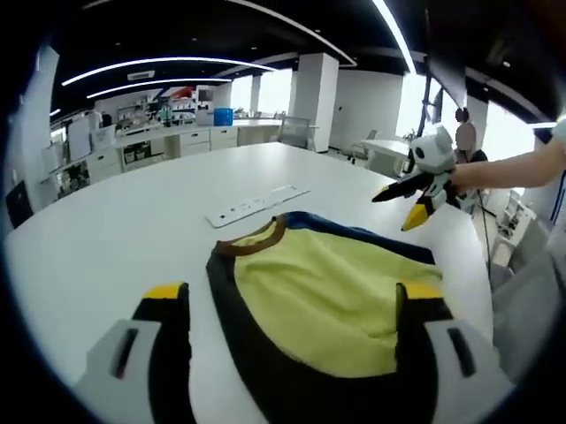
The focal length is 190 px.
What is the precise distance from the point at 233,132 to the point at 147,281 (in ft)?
7.928

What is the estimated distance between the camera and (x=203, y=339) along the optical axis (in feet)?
0.505

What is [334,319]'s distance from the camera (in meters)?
0.169

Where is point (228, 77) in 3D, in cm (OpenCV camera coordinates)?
(-239.7, -497.8, 564.2)

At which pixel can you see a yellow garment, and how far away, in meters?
[327,291], 0.221 meters

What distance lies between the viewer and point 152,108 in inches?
154.46

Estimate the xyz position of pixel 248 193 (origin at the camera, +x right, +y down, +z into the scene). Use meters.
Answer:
(-0.110, -0.035, 0.483)

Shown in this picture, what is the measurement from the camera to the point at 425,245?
13.45 inches

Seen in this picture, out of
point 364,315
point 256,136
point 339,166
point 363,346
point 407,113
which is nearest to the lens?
point 363,346

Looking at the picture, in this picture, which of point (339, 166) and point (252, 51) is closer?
point (339, 166)

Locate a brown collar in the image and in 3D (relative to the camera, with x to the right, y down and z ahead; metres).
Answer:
(256, 238), at (-0.059, 0.057, 0.316)

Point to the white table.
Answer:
(115, 238)

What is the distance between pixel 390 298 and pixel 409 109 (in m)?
5.043

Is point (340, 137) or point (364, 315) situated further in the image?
point (340, 137)

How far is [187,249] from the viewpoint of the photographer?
0.277 metres

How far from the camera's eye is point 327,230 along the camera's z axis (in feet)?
1.180

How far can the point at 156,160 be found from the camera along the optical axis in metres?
3.197

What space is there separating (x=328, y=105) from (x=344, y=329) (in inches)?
192.26

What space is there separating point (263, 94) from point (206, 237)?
254.35 inches

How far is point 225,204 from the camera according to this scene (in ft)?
1.382

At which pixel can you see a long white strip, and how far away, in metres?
(256, 205), 0.429 metres
